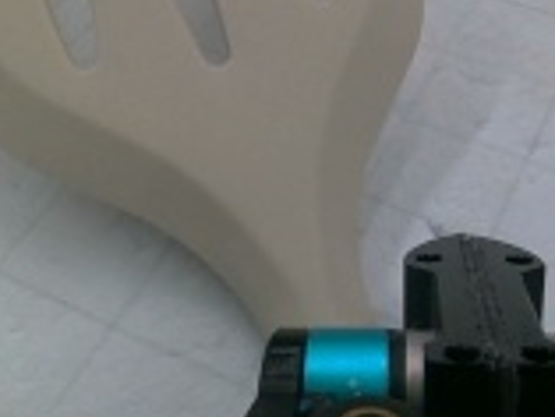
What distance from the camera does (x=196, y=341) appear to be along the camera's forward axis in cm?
12.1

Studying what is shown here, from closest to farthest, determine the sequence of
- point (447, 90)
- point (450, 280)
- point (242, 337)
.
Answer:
point (450, 280) → point (242, 337) → point (447, 90)

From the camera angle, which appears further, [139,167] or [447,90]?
[447,90]

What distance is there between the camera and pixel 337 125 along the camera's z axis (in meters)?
0.124

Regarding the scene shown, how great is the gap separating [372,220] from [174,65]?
4.0cm

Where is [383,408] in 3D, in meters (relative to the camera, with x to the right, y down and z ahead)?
(0.010, 0.018, 0.067)

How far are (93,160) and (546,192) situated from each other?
0.074m

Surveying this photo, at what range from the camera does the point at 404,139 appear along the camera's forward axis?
140 mm

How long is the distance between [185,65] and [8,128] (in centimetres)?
2.9

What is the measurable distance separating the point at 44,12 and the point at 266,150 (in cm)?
4.1

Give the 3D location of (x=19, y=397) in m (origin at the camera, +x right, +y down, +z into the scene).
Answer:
(-0.038, 0.028, 0.119)

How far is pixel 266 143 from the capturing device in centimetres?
12.1

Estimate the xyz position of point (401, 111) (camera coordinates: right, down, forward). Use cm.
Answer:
(2.4, -1.8, 14.4)

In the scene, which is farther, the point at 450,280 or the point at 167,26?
the point at 167,26

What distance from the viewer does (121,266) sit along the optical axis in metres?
0.131

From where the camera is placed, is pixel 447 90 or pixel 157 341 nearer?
pixel 157 341

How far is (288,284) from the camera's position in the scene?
0.113m

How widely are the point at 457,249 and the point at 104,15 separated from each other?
0.070m

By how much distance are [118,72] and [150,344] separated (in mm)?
42

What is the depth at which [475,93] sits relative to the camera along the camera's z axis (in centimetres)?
14.5

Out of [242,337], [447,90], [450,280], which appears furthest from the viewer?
[447,90]

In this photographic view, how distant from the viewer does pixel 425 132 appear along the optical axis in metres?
0.140

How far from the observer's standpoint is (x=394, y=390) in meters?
0.073
